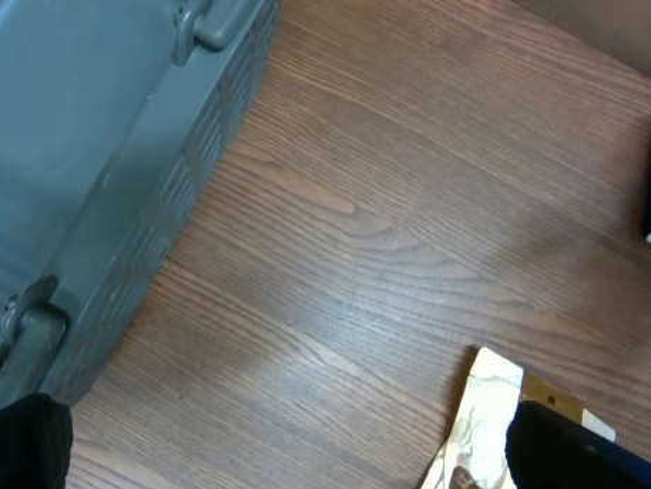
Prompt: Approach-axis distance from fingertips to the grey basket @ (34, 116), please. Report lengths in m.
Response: 0.342

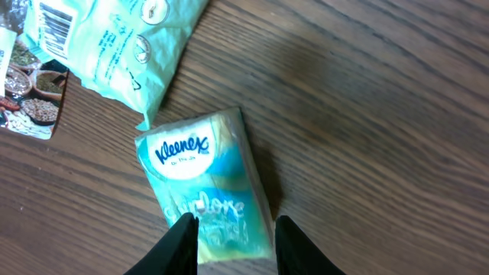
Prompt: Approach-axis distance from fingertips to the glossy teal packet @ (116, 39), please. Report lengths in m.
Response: 0.048

